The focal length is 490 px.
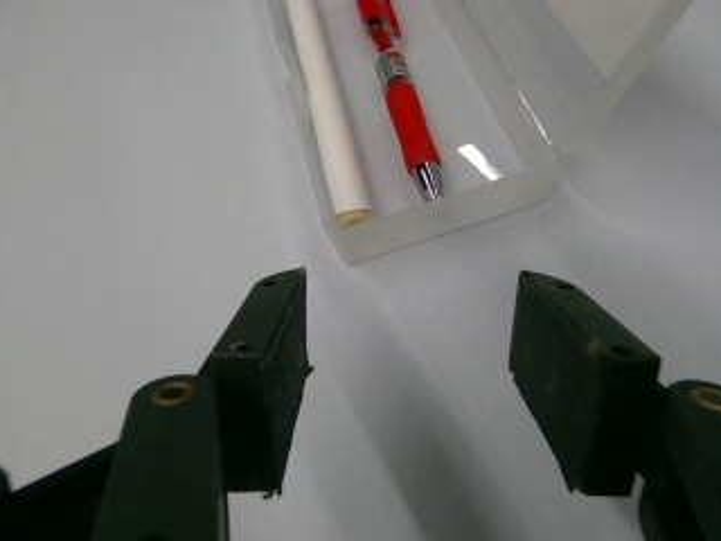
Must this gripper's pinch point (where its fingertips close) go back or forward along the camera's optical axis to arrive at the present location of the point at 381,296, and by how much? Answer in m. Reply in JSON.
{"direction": "forward", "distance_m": 0.039}

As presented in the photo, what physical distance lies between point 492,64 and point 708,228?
9.6cm

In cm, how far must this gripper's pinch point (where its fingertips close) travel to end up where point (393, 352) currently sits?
3.4

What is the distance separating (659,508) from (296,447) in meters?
0.093

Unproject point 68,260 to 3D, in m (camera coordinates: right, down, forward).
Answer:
(-0.112, -0.004, 0.186)

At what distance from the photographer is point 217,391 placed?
72 millimetres

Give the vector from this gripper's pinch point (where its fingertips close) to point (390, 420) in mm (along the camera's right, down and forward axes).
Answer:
(-1, 32, 21)

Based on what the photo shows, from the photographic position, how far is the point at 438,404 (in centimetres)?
13.3

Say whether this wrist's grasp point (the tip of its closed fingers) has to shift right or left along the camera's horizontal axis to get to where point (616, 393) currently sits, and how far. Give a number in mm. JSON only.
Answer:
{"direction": "right", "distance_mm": 27}

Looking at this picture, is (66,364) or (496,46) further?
(496,46)

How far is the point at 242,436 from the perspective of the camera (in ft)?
0.241

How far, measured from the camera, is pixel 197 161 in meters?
0.197

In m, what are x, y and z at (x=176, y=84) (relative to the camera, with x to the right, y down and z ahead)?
(-0.084, -0.085, 0.223)

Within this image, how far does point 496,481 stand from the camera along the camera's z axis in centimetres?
12.1

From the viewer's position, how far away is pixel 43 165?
0.709 ft

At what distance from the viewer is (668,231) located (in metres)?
0.142

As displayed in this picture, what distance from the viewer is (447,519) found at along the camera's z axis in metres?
0.120

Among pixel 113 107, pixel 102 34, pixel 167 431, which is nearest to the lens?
pixel 167 431

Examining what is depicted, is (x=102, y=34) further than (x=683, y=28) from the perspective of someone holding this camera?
Yes

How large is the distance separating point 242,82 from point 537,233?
14.3cm

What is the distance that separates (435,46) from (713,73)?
0.322 ft

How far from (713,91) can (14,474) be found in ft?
0.838

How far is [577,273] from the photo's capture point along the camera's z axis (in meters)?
0.142

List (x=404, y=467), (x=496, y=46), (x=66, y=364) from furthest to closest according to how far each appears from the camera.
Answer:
(x=496, y=46) → (x=66, y=364) → (x=404, y=467)

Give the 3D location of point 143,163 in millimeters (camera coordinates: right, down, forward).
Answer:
(-91, -45, 203)

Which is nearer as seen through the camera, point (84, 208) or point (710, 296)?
point (710, 296)

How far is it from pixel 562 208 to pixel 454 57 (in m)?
0.081
